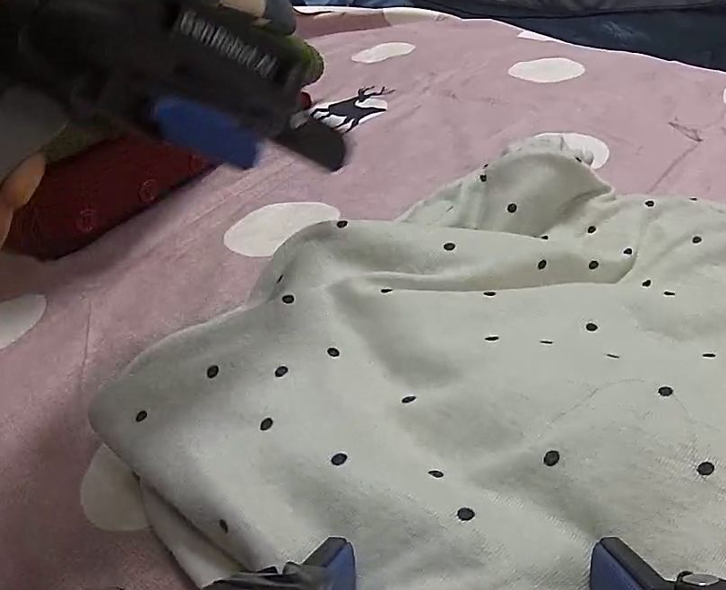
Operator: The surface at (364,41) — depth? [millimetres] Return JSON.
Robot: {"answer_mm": 764}
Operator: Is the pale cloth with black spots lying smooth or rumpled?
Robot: It is rumpled, with visible creases and folds.
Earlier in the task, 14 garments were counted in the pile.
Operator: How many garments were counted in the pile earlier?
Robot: 14 garments were counted in the pile.
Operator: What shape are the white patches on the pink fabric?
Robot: Round or oval
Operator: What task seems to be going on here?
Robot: Someone seems to be handling or sorting clothes with hand-held grippers.
